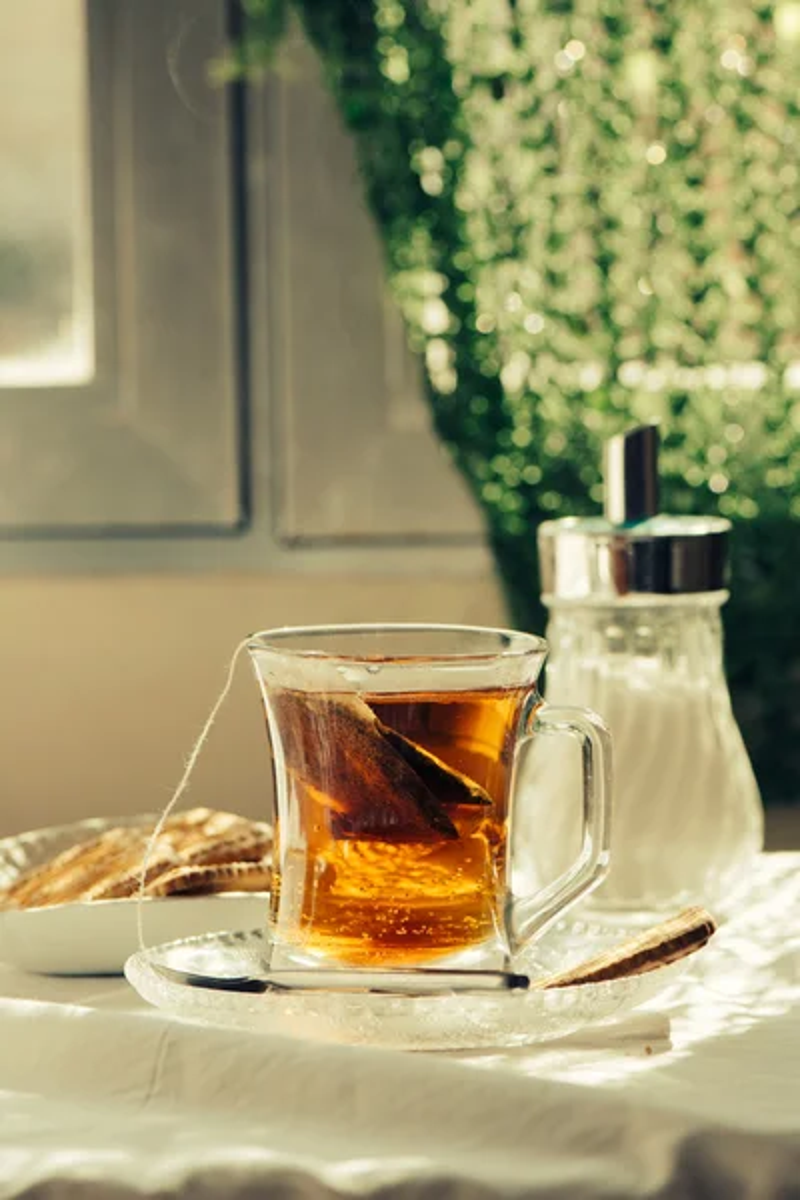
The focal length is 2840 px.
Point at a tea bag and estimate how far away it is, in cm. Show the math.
Pixel: (369, 771)
Edge pixels: (271, 705), (457, 831)
Span in pixels = sqrt((457 - 271)^2 + (831 - 705)^2) = 225 px
Actual span ≈ 5.7 cm
Depth = focal length * actual span / span in pixels = 2840 * 5.7 / 225 = 71.9 cm
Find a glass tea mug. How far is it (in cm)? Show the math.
Pixel: (413, 793)
Edge pixels: (385, 625), (449, 965)
Span in pixels = sqrt((449 - 385)^2 + (965 - 625)^2) = 346 px
Actual span ≈ 8.9 cm
Depth = focal length * actual span / span in pixels = 2840 * 8.9 / 346 = 73.1 cm
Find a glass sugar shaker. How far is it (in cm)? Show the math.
Pixel: (649, 691)
Edge pixels: (617, 439), (677, 907)
Span in pixels = sqrt((677 - 617)^2 + (907 - 439)^2) = 472 px
Actual span ≈ 14.6 cm
Depth = focal length * actual span / span in pixels = 2840 * 14.6 / 472 = 87.8 cm
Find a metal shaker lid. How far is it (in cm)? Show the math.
Pixel: (633, 539)
Edge pixels: (541, 559), (727, 521)
Span in pixels = sqrt((727 - 541)^2 + (559 - 521)^2) = 190 px
Actual span ≈ 5.8 cm
Depth = focal length * actual span / span in pixels = 2840 * 5.8 / 190 = 86.7 cm
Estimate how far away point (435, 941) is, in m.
0.724
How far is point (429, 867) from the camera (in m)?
0.726
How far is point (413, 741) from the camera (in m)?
0.722
